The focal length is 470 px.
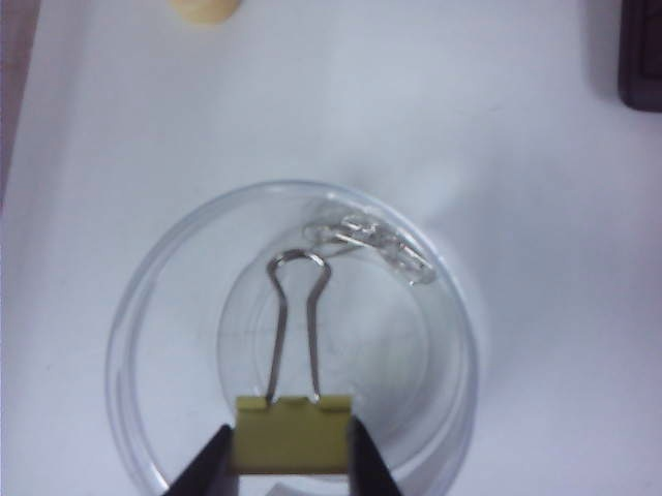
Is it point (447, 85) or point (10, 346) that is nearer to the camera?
point (447, 85)

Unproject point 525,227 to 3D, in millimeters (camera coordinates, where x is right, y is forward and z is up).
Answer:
(68, 172, 8)

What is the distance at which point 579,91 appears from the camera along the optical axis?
0.568ft

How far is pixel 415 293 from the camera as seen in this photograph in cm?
17.7

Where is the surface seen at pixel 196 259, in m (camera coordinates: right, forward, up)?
(-0.060, 0.197, -0.004)

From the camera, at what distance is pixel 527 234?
171 millimetres

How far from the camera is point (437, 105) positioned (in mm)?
183

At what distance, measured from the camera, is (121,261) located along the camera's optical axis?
20.3 cm

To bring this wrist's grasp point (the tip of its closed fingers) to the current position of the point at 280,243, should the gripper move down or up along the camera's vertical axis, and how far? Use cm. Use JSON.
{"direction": "up", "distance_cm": 4.0}

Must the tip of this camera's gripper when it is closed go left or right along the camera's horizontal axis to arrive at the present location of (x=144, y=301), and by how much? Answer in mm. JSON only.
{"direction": "left", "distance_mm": 73}

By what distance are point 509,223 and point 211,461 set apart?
0.433 ft

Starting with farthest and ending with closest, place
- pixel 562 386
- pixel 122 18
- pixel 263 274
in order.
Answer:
pixel 122 18 → pixel 263 274 → pixel 562 386

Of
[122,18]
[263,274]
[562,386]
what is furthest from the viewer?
[122,18]

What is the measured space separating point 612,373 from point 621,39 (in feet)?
0.374

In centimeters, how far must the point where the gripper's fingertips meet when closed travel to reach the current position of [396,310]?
9.0

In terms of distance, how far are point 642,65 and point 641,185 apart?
0.040 meters

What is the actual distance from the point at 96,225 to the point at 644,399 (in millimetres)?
224

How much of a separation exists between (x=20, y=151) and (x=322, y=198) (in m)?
0.147

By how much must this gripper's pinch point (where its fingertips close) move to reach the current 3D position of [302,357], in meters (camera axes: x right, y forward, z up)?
(-0.005, 0.089, -0.004)

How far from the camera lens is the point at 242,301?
0.191 m

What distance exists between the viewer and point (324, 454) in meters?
0.094

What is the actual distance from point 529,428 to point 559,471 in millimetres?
17

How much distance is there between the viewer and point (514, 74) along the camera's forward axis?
0.179 m

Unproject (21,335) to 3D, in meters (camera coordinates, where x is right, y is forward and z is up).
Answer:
(-0.141, 0.209, -0.038)

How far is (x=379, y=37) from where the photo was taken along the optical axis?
0.627 ft
